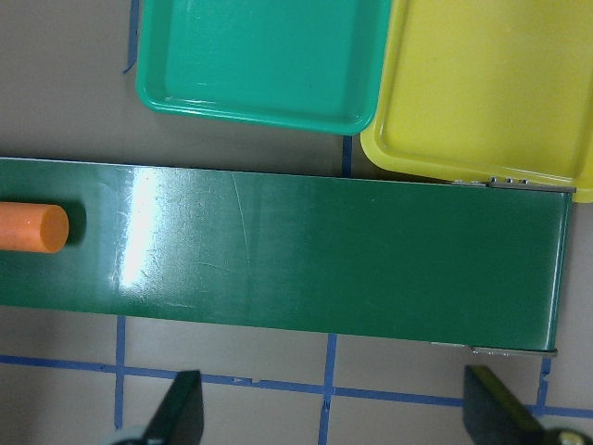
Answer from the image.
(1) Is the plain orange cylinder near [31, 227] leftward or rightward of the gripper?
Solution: Left, as far as I can tell.
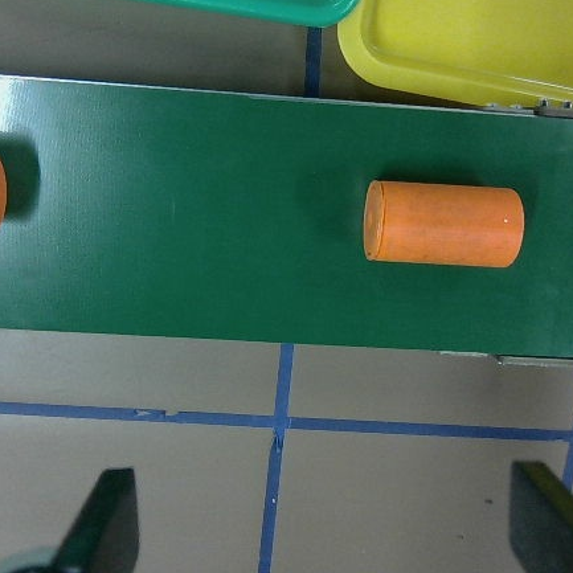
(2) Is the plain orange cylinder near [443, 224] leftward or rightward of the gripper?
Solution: Right, as far as I can tell.
